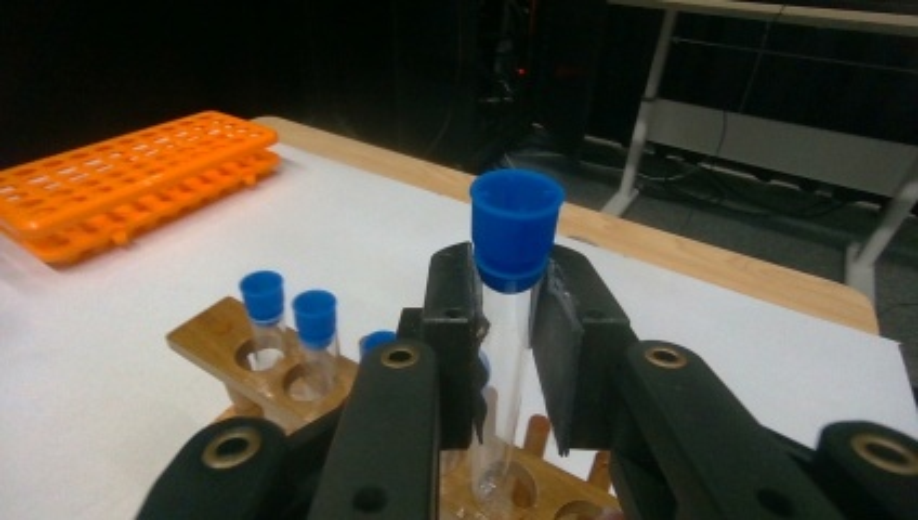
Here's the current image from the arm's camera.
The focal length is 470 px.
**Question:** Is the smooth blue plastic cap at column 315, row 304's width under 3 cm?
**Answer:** Yes.

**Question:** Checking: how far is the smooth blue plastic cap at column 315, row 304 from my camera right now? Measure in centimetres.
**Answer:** It's 17.7 cm away.

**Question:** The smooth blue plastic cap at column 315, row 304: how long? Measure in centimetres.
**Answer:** Looks like 2.1 cm.

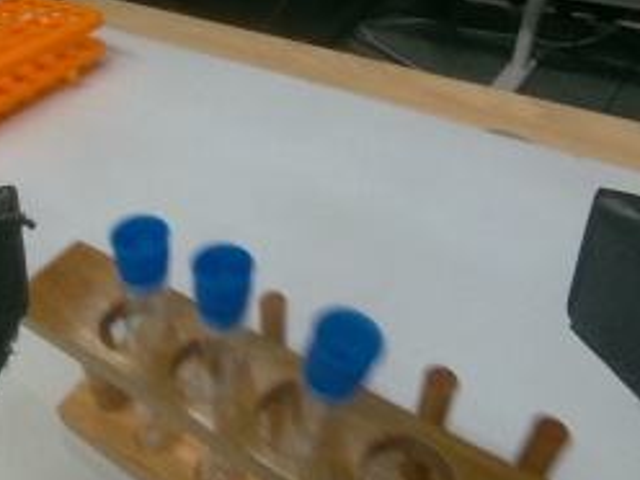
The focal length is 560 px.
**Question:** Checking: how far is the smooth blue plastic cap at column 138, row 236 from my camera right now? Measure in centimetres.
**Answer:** It's 15.4 cm away.

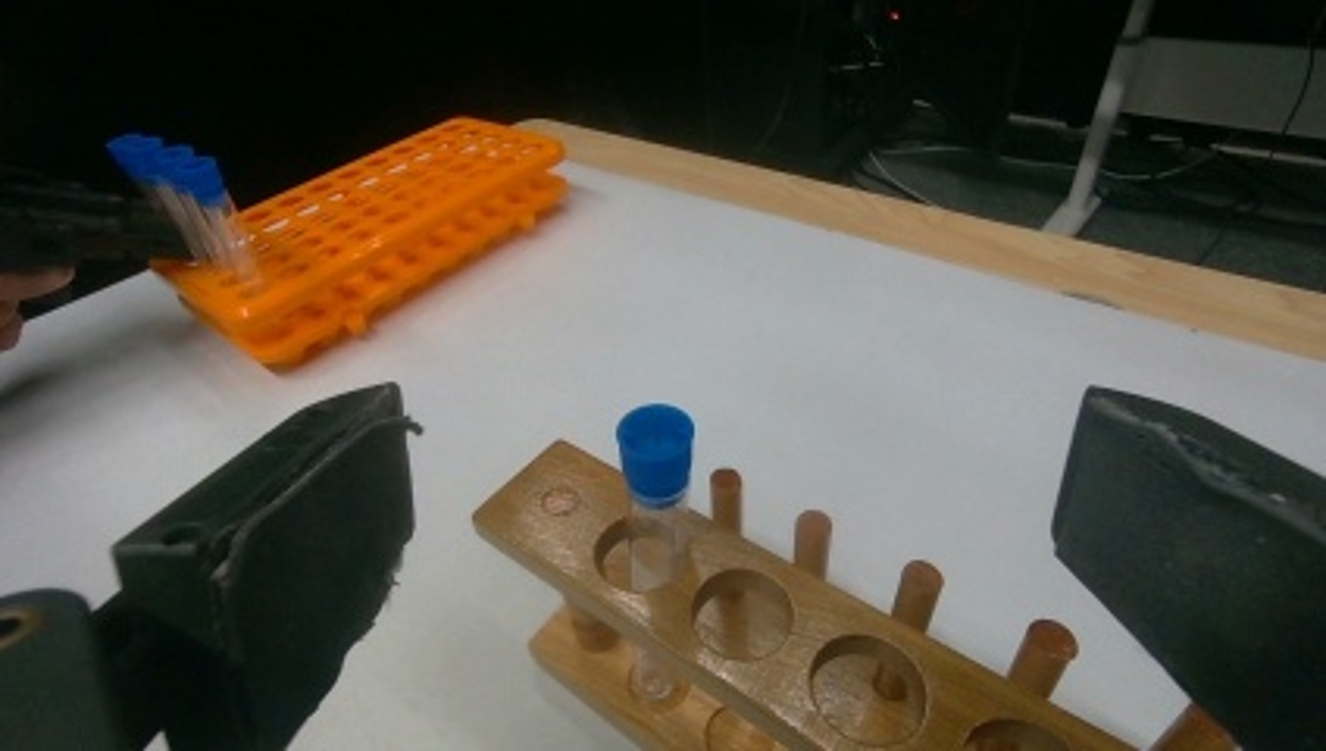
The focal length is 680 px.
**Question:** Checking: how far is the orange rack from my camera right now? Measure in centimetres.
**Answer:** It's 40.1 cm away.

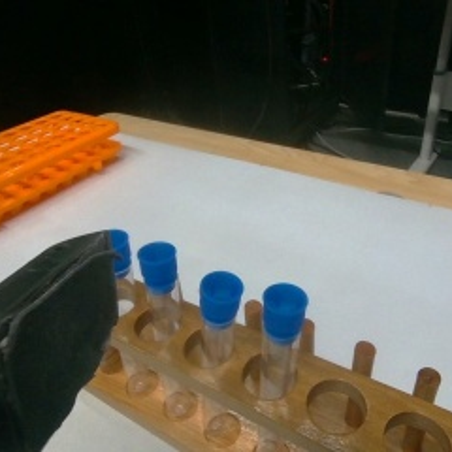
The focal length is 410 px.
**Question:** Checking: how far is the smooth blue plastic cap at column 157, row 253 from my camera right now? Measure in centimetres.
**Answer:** It's 17.7 cm away.

